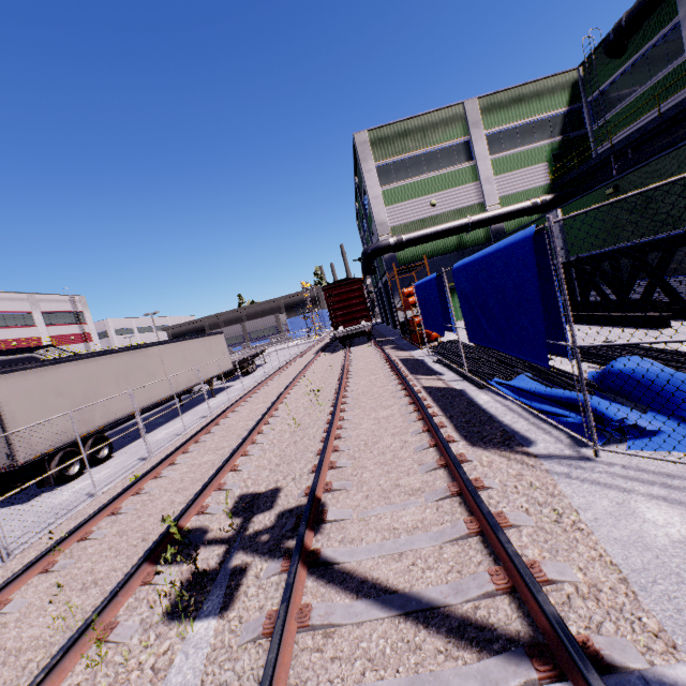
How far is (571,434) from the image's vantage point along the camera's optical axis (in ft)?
16.4

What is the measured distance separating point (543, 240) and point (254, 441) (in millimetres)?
7280

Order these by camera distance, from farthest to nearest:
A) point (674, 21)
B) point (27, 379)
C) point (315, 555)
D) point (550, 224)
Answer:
point (674, 21)
point (27, 379)
point (550, 224)
point (315, 555)

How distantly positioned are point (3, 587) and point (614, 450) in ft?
26.9

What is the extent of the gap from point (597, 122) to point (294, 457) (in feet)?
95.6

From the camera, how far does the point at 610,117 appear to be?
2234 cm

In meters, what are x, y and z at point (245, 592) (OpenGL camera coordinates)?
(-1.06, -2.72, -3.74)

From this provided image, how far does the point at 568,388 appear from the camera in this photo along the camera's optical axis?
22.6ft

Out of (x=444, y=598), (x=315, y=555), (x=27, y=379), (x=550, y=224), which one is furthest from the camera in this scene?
(x=27, y=379)

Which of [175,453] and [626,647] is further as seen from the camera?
[175,453]

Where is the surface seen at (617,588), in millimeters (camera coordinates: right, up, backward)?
(2211, -1978, -2758)

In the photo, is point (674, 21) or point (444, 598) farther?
point (674, 21)

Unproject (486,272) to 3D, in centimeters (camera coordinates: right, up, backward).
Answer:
(265, 130, -635)

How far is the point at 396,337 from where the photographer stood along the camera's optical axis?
26.4 metres

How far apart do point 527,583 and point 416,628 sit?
0.98 m

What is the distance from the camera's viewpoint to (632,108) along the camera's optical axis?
67.7 feet

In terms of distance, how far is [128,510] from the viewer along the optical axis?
6418 mm

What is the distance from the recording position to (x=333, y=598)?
3.32 meters

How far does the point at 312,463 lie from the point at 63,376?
10.4 metres

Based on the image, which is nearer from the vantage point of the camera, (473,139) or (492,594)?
(492,594)

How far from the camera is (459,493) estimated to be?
14.3 feet

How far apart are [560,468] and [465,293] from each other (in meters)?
4.31

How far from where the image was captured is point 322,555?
151 inches
